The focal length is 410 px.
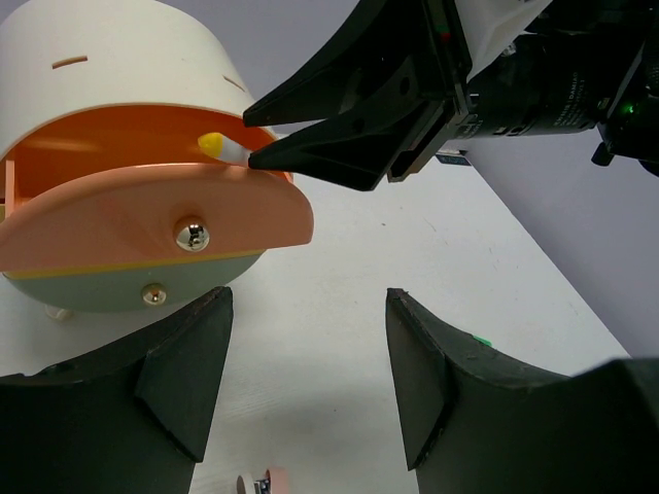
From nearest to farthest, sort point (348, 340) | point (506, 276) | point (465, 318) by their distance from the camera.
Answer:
point (348, 340), point (465, 318), point (506, 276)

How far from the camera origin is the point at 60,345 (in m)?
0.38

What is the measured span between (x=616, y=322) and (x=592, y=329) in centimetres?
9.1

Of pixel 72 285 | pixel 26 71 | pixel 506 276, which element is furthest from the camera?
pixel 506 276

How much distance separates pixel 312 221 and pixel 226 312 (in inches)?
7.33

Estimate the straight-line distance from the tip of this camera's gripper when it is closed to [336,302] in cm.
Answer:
39.6

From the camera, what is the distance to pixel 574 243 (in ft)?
2.75

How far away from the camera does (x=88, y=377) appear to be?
2.65 inches

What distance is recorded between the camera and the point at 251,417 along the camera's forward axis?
0.40 meters

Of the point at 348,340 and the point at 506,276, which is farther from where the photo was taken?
the point at 506,276

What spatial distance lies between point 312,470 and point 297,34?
604mm

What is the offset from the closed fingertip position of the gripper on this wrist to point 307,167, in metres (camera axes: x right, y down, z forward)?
(-0.003, -0.067, 0.093)

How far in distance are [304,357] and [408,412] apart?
37.3 cm

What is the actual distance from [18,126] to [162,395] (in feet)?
0.78

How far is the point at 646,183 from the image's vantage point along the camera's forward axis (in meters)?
0.73

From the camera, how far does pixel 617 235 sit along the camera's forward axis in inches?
30.38

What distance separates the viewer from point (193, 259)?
374 mm

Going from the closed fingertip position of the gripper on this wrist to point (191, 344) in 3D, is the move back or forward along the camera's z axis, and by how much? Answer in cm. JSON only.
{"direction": "back", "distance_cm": 4.4}

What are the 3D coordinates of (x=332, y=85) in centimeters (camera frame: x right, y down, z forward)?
(0.6, -9.5, 23.1)

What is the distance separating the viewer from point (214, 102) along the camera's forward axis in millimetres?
278

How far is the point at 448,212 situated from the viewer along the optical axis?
2.617 feet

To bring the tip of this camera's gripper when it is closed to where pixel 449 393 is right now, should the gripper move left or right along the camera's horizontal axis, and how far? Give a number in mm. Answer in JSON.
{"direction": "right", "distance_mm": 28}

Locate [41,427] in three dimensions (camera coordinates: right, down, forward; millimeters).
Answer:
(-37, 23, 53)

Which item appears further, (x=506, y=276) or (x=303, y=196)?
(x=506, y=276)

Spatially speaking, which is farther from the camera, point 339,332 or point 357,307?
point 357,307

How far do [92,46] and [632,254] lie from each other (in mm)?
895

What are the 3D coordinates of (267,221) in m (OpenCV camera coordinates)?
(-0.039, -0.021, 0.291)
